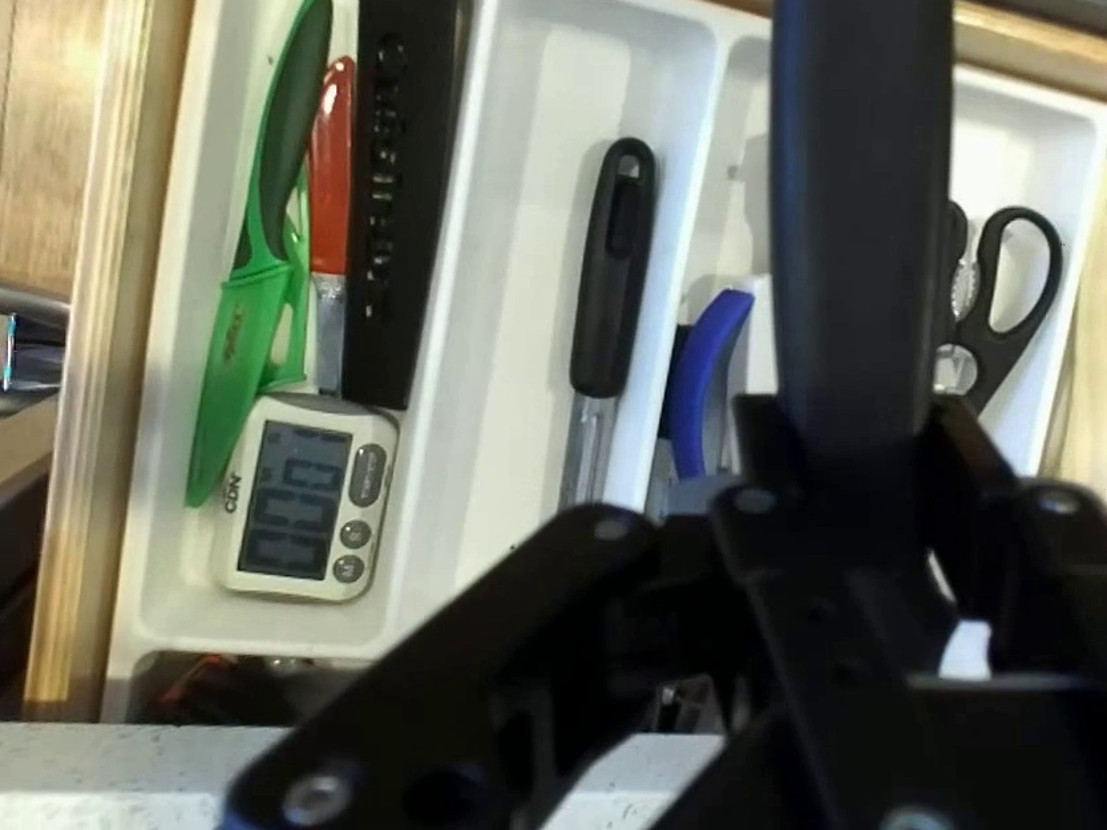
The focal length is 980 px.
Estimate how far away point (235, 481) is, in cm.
38.9
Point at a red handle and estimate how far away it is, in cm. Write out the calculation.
Pixel: (330, 141)
Opposite edges: (327, 274), (333, 63)
Apparent span = sqrt((333 - 327)^2 + (274 - 63)^2) = 211 px
Physical span: about 8.4 cm
Distance from the camera = focal length * physical span / apparent span = 980 * 8.4 / 211 = 39.0 cm
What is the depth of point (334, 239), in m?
0.397
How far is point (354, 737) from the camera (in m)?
0.086
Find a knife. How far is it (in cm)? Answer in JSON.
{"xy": [265, 287], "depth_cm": 38.3}
